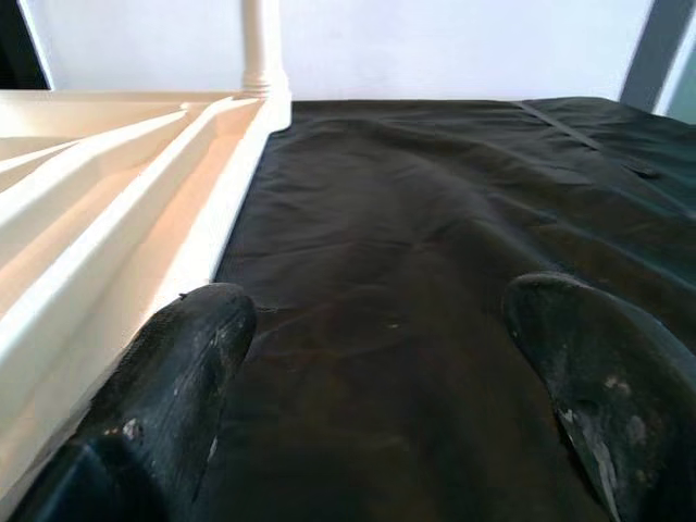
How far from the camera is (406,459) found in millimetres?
150

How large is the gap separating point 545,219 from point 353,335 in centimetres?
18.3

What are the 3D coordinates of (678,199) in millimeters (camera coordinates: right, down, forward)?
(264, -45, 350)

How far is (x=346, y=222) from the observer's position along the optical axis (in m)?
0.31

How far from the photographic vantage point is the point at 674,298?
23.0 centimetres

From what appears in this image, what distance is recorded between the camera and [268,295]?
23.5 cm

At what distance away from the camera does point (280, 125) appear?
0.51 metres

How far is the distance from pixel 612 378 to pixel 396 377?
0.12m

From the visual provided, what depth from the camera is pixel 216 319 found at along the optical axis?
78 millimetres

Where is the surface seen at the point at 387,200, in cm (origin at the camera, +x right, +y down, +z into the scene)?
(3.2, -4.4, 35.2)

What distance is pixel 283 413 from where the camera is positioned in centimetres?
16.5

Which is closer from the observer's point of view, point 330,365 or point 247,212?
point 330,365

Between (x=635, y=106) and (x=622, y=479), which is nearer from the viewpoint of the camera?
(x=622, y=479)

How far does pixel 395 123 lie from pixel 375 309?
370mm

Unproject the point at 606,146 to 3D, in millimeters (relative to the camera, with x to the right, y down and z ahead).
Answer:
(291, -123, 493)

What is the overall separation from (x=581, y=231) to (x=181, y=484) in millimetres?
294

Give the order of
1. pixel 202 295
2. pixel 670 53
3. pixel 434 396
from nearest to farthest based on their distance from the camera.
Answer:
pixel 202 295
pixel 434 396
pixel 670 53

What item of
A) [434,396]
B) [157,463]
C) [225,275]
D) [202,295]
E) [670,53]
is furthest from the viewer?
[670,53]

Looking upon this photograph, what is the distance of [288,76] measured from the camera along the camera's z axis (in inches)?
21.70

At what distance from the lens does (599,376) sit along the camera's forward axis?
7.0 centimetres

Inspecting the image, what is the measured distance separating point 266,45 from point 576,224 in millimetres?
356

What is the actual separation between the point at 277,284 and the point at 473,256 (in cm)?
11.8

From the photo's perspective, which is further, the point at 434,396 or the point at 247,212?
the point at 247,212
